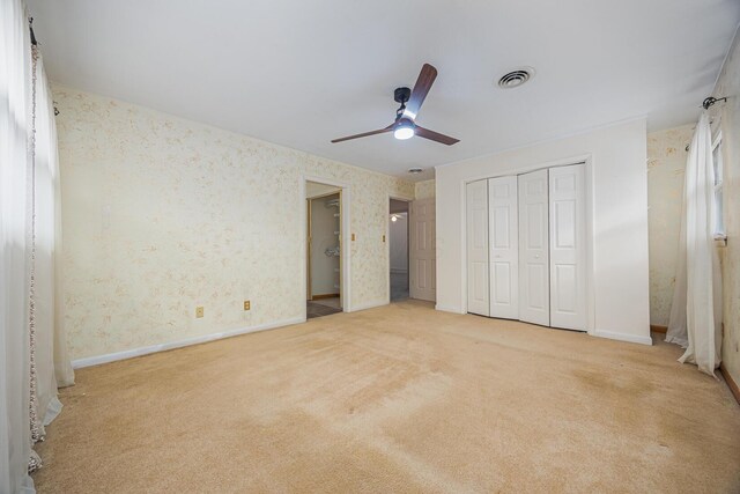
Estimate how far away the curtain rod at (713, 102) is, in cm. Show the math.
Edge pixels: (702, 107), (727, 97)
Physical size ≈ 21.7 cm
Size in pixels = √((727 − 702)² + (107 − 97)²) = 27 px
Focal length ≈ 290 px
Distance from the camera = focal length × physical size ÷ size in pixels = 290 × 21.7 ÷ 27 = 233.1 cm
